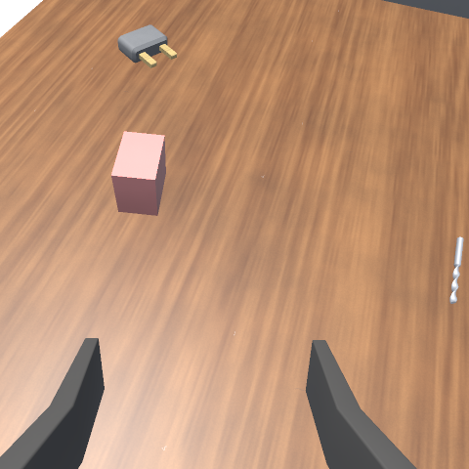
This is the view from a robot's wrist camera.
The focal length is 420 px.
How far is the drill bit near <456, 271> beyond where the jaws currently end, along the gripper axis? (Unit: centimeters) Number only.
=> 12.7
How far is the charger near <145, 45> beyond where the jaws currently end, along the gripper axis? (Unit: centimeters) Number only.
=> 29.7
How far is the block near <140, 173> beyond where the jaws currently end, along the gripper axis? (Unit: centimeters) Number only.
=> 14.1
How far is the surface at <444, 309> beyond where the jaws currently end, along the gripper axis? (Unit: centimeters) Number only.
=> 10.7
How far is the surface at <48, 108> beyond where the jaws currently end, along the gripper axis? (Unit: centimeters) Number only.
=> 24.1
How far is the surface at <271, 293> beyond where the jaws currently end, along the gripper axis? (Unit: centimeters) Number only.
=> 11.0
